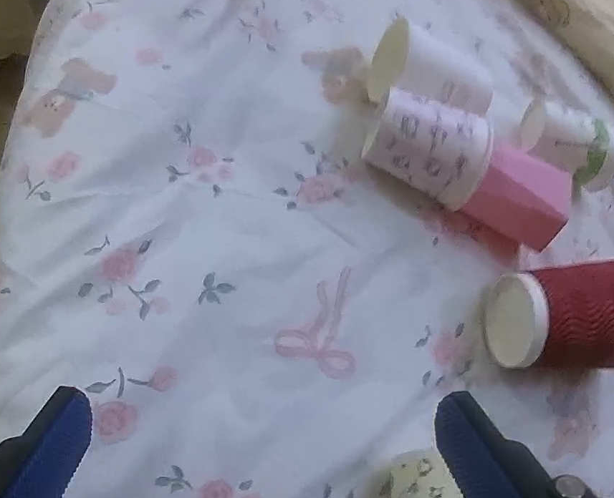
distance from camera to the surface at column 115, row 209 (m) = 0.23
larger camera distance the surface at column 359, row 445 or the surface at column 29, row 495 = surface at column 359, row 445
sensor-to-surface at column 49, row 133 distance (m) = 0.23
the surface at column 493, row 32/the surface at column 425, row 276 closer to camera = surface at column 425, row 276
